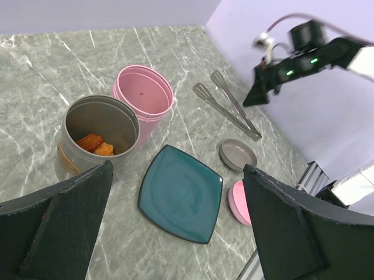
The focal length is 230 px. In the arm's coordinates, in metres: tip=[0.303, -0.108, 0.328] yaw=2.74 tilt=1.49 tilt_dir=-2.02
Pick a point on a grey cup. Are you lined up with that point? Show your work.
Grey cup: at (96, 140)
Spot straight below the gripper: (92, 244)
Gap right in the picture ≈ -0.040 m
Gap up in the picture ≈ 0.163 m
Picture right, in the arm's axes = (cos(yaw), sin(yaw)) = (cos(2.74), sin(2.74)) = (-0.920, 0.391)
Picture up, in the arm's axes = (-sin(yaw), cos(yaw)) = (-0.391, -0.920)
Move = gap right × picture right + gap up × picture up = -0.040 × (-0.920, 0.391) + 0.163 × (-0.391, -0.920) = (-0.027, -0.166) m
Goal = tip + move = (0.303, -0.108) + (-0.027, -0.166) = (0.276, -0.274) m
Distance to move = √((-0.027)² + (-0.166)²) = 0.168 m
Lined up (within 0.02 m)? 0.168 ≥ 0.02, so no
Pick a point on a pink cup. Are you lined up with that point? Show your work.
Pink cup: at (144, 96)
Spot straight below the gripper: (92, 244)
Gap right in the picture ≈ 0.026 m
Gap up in the picture ≈ 0.276 m
Picture right, in the arm's axes = (cos(yaw), sin(yaw)) = (cos(2.74), sin(2.74)) = (-0.920, 0.391)
Picture up, in the arm's axes = (-sin(yaw), cos(yaw)) = (-0.391, -0.920)
Move = gap right × picture right + gap up × picture up = 0.026 × (-0.920, 0.391) + 0.276 × (-0.391, -0.920) = (-0.132, -0.244) m
Goal = tip + move = (0.303, -0.108) + (-0.132, -0.244) = (0.171, -0.352) m
Distance to move = √((-0.132)² + (-0.244)²) = 0.277 m
Lined up (within 0.02 m)? 0.277 ≥ 0.02, so no
